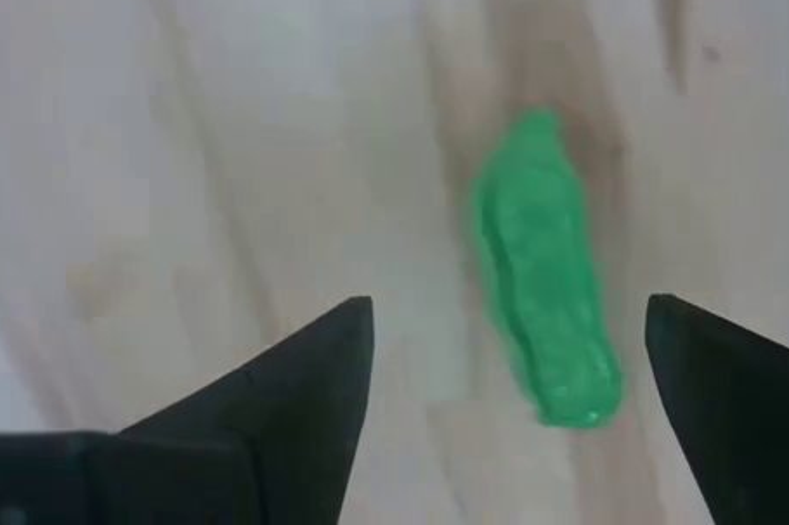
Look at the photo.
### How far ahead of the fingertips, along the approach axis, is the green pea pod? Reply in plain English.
The green pea pod: 3.6 cm.

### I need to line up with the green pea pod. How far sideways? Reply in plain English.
1.2 cm to the right.

